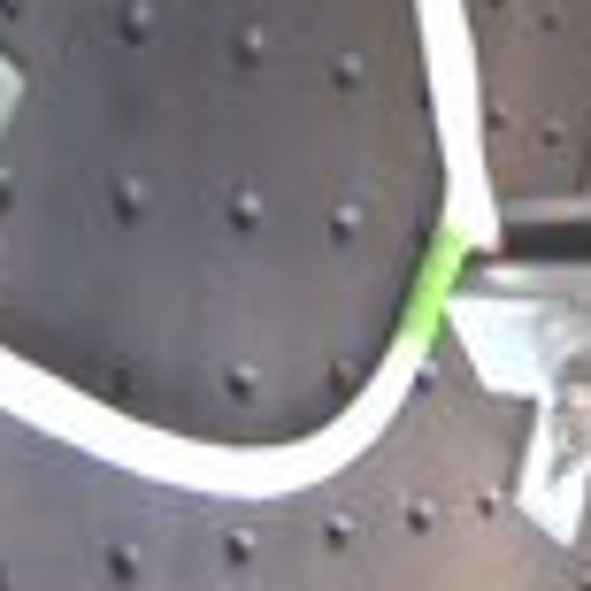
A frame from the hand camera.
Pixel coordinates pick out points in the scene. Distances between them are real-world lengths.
### What's the spatial distance between pixel (318, 180) and pixel (264, 395)?
about 35 mm

### what is distance between pixel (42, 425) and pixel (149, 379)
about 21 mm

### What is the distance between the camera and pixel (264, 395)?
about 159 mm

### quick q: pixel (149, 379) farther from cam than pixel (510, 11)? (Y/N)
N

